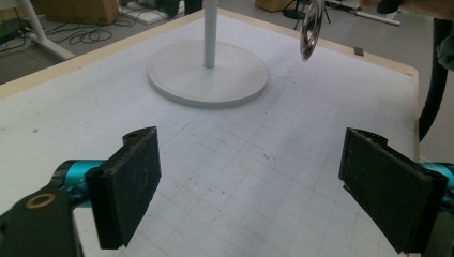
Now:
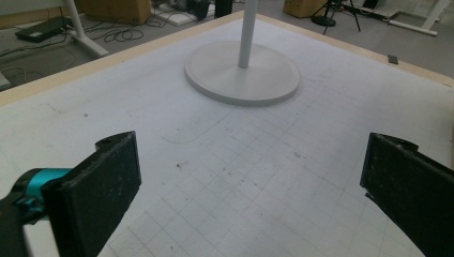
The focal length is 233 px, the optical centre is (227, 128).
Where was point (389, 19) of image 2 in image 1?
[356, 11]
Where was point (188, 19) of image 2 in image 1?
[159, 17]
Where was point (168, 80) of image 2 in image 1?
[130, 86]
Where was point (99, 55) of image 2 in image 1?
[63, 58]
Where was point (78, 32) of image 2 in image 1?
[39, 35]
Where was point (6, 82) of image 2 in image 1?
out of view
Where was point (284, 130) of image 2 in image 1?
[252, 131]
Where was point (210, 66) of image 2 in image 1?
[174, 68]
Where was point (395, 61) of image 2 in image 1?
[361, 53]
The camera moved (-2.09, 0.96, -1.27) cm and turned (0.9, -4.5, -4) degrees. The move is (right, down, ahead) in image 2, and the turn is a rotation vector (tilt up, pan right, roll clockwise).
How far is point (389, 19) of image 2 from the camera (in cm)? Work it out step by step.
In image 1: (356, 11)
Lens distortion: small
With the camera's turn undone = (356, 11) rotated by (-0.9, 4.5, 4) degrees = (388, 20)
Shift in x = 388 − 389 = -1 px, too small to triangulate
Depth by eye ≈ 265.5 cm
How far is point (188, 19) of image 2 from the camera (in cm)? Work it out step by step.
In image 1: (159, 17)
Lens distortion: small
With the camera's turn undone = (159, 17) rotated by (-0.9, 4.5, 4) degrees = (186, 20)
Shift in x = 186 − 188 = -2 px, too small to triangulate
Depth by eye ≈ 213.3 cm
